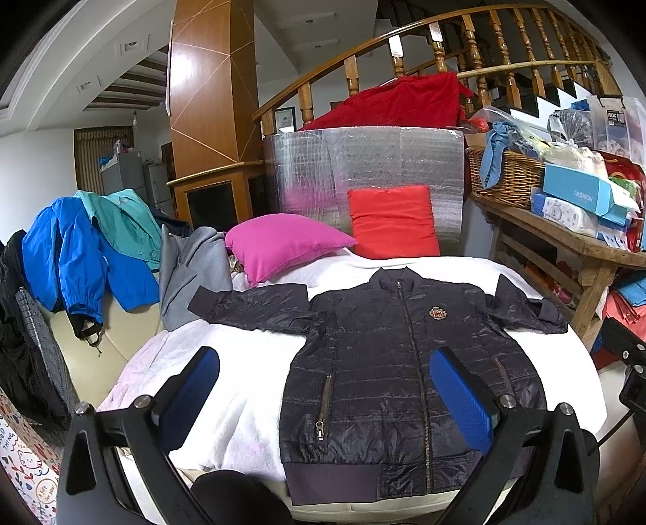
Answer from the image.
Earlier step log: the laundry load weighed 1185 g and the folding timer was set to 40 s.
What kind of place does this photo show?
A cluttered room in a home
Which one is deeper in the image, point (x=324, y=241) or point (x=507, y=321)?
point (x=324, y=241)
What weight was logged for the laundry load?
The laundry load was logged at 1185 g.
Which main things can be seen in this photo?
There is a dark zip-up jacket, two cushions, a white cover, piles of clothes, a wicker basket, a wooden table, a staircase and black gripper parts.
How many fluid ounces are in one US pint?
16 fluid ounces
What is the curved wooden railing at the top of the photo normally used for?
Holding on to and preventing falls
